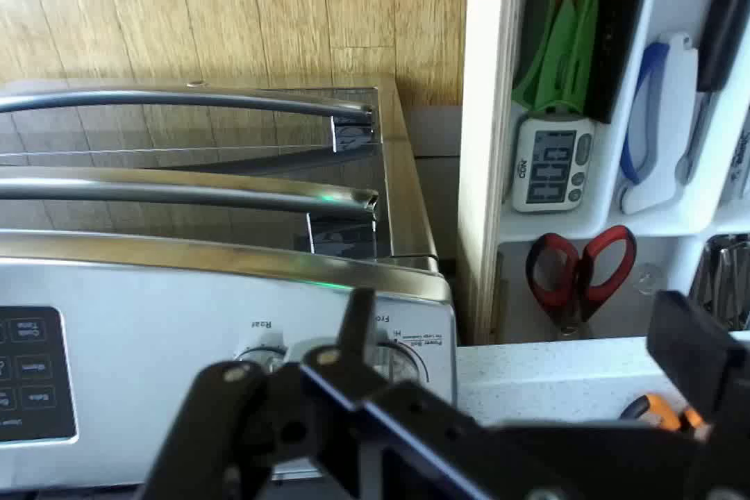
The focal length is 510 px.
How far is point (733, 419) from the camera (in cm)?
8.9
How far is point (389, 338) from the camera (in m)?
0.312
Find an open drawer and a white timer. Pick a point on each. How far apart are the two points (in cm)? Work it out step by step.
Open drawer: pixel (480, 209), depth ~ 40.9 cm
White timer: pixel (551, 164), depth ~ 41.8 cm
Difference in the image plane ~ 7.0 cm
Depth difference = 41.8 - 40.9 = 0.9 cm
Total distance = sqrt(difference in the image plane**2 + depth difference**2) = sqrt(7.0**2 + 0.9**2) = 7.1 cm
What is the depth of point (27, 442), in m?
0.321
